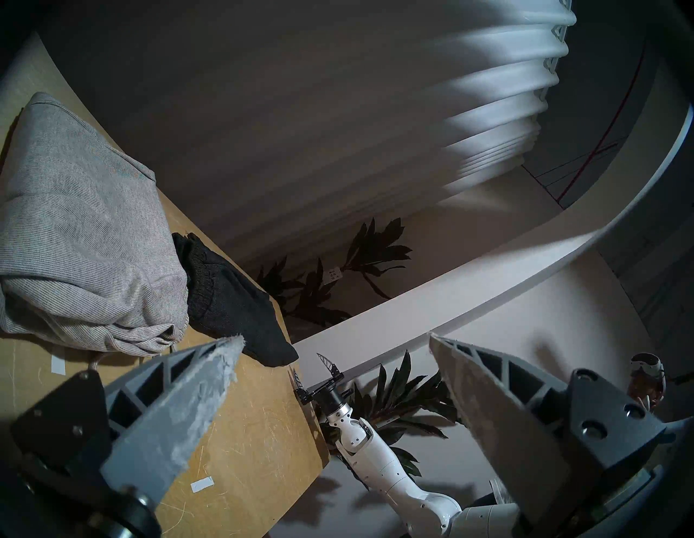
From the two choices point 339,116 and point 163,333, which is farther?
point 339,116

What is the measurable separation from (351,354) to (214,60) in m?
1.198

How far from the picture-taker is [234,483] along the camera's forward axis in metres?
0.313

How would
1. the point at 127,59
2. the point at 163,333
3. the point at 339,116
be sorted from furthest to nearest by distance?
the point at 339,116 > the point at 127,59 > the point at 163,333

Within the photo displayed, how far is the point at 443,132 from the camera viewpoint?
1415mm

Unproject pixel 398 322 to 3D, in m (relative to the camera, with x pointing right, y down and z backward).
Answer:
(0.263, 0.251, -1.183)

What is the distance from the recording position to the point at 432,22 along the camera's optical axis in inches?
34.07

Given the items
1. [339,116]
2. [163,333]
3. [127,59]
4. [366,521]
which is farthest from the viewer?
[366,521]

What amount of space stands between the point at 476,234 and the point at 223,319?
6.441ft

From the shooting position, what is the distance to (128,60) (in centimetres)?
57.8

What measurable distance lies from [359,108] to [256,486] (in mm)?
1262

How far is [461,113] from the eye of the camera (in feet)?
4.449

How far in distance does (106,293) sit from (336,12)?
1024mm

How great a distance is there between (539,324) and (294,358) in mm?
1684

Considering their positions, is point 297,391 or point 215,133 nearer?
point 297,391

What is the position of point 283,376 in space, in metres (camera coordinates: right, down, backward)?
(-0.163, 0.309, -0.732)

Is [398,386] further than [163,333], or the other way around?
[398,386]

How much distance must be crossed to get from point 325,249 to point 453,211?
1.053 m

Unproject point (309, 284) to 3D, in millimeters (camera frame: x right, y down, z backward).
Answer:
(-186, 104, -1582)

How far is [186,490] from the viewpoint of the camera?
0.753ft

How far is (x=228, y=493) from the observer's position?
11.40 inches

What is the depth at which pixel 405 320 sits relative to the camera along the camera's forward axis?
1184mm

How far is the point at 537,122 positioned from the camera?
65.67 inches
